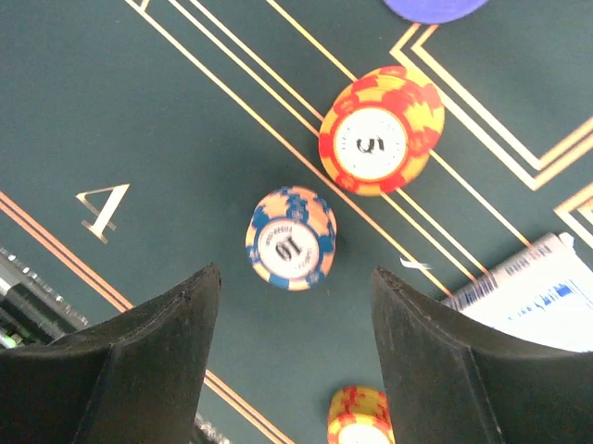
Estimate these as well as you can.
Prompt: Check whether the distance from the camera to point 331,44 exceeds 19 cm.
Response: Nope

Prompt: Check whether the distance from the camera to point 307,171 exceeds 7 cm.
Response: Yep

Prompt: Check whether the distance from the camera to point 296,118 exceeds 8 cm.
Response: Yep

Prompt: Check whether the distance from the camera to point 447,148 exceeds 6 cm.
Response: Yep

Prompt: Check whether the distance from the camera to point 301,412 exceeds 10 cm.
Response: Yep

Prompt: Check whether the distance from the camera to point 257,27 exceeds 20 cm.
Response: Nope

Prompt: Between point 447,148 and point 333,160, how far is it? A rough figure will do.
Response: About 5 cm

Prompt: Along the viewing direction, how far away is point 333,160? A rough figure will do.
Response: About 14 cm

